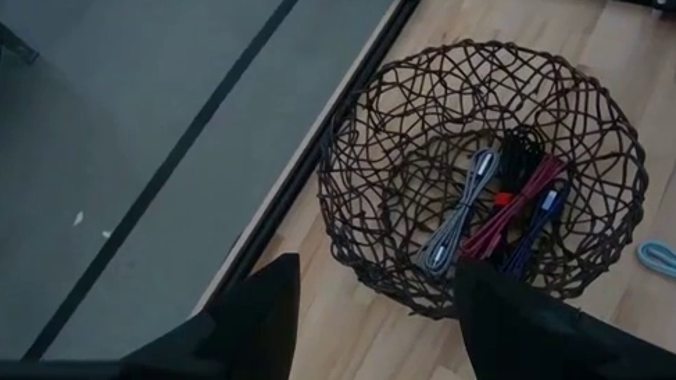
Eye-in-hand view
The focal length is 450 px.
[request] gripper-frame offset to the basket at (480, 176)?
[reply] right by 14.5cm, down by 9.4cm, forward by 40.1cm
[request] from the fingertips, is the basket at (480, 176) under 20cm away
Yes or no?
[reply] no
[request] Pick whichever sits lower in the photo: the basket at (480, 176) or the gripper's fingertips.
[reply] the gripper's fingertips
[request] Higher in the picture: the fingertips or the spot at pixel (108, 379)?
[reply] the fingertips
